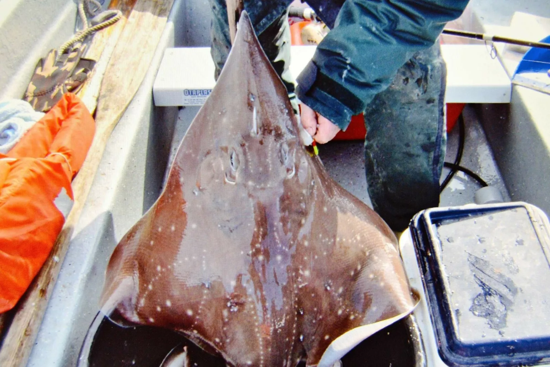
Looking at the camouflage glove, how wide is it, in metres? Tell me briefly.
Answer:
Edge to edge, the camouflage glove spans 0.12 meters.
